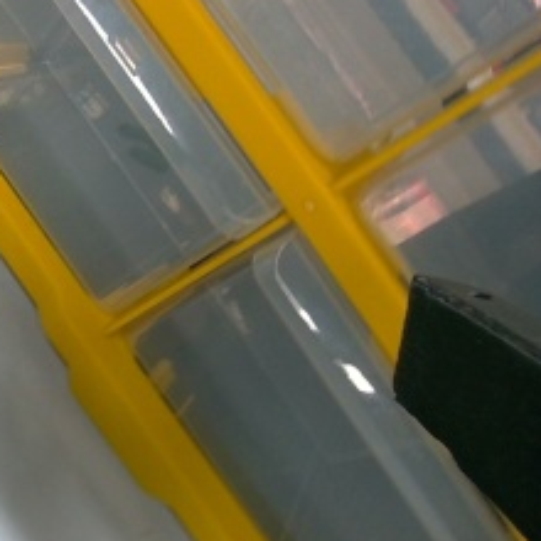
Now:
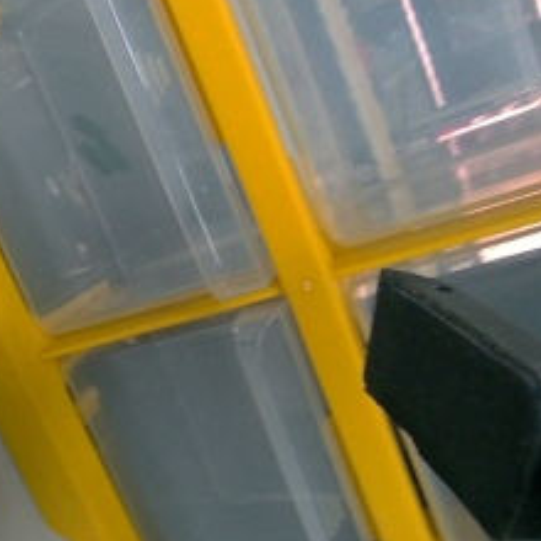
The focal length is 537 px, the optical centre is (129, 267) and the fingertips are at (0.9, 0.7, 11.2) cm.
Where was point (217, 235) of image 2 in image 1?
[214, 176]
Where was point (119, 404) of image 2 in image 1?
[187, 366]
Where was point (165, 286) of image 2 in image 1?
[192, 242]
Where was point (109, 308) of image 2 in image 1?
[156, 277]
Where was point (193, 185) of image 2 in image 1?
[183, 138]
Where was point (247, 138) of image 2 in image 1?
[221, 85]
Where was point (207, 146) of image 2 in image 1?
[189, 102]
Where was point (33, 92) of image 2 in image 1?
[69, 109]
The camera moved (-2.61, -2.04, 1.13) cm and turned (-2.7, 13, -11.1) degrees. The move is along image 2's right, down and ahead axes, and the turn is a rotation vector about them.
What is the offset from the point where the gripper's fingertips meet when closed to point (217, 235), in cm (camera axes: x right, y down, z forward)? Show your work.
Same point in image 1: (214, 176)
Lens distortion: small
Without the rotation = (214, 176) rotated by (2.7, -13, 11.1) degrees = (111, 158)
Disparity in x = 111 - 217 = -106 px
Pixels from centre = 111 - 129 = -18 px
Depth = (focal length * move right - pixels from centre * move ahead) / disparity = (537 * (-2.61) - (-18) * 1.13) / (-106) = (-1401.57 - (-20.34)) / (-106) = -1381.23 / (-106) = 13.0 cm
Right of the camera = (x - centre x) * depth / focal length = (217 - 129) * 13.0 / 537 = 2.1 cm
Down from the camera = (y - centre y) * depth / focal length = (235 - 267) * 13.0 / 537 = -0.8 cm
Offset = (right, down, depth) - fingertips = (2.1, -0.8, 13.0) - (0.9, 0.7, 11.2) = (1.2, -1.5, 1.8) cm
Is that point where the fingertips would close? no
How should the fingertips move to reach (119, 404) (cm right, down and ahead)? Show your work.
Same point in image 1: (187, 366)
Lens distortion: small
Without the rotation = (187, 366) rotated by (2.7, -13, 11.1) degrees = (48, 338)
Disparity in x = 48 - 119 = -71 px
Pixels from centre = 48 - 129 = -81 px
Depth = (focal length * move right - pixels from centre * move ahead) / disparity = (537 * (-2.61) - (-81) * 1.13) / (-71) = (-1401.57 - (-91.53)) / (-71) = -1310.04 / (-71) = 18.5 cm
Right of the camera = (x - centre x) * depth / focal length = (119 - 129) * 18.5 / 537 = -0.3 cm
Down from the camera = (y - centre y) * depth / focal length = (404 - 267) * 18.5 / 537 = 4.7 cm
Offset = (right, down, depth) - fingertips = (-0.3, 4.7, 18.5) - (0.9, 0.7, 11.2) = (-1.2, 4.0, 7.3) cm
Is that point where the fingertips would close? no
